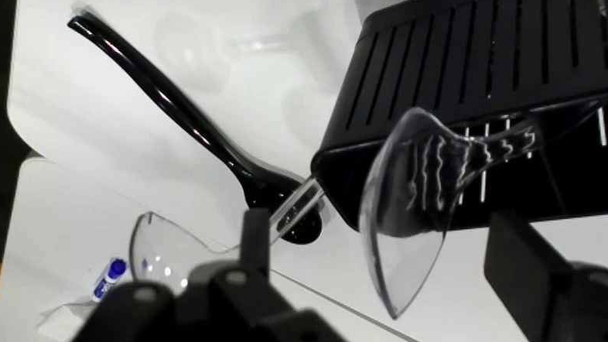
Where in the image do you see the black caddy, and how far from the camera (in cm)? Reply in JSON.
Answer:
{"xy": [548, 46], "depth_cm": 22.3}

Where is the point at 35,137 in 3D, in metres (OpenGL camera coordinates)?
(-0.237, 0.030, -0.489)

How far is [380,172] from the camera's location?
163 mm

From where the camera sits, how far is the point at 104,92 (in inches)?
16.67

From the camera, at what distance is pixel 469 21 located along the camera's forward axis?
264mm

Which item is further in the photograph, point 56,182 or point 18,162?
point 18,162

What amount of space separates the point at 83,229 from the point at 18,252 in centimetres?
16.4

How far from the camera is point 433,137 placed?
191mm

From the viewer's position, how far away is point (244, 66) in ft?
1.227

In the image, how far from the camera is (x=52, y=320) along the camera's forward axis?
88.1 centimetres

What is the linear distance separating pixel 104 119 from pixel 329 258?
9.39 inches

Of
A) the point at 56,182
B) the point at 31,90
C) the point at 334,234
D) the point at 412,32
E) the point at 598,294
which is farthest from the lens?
the point at 56,182

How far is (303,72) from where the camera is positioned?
1.202 ft

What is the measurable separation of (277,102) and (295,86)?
2.2 cm

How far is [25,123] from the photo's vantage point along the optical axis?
47.6 centimetres

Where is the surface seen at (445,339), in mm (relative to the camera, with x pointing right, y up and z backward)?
(149, -177, -605)

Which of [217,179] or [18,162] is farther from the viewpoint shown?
[18,162]
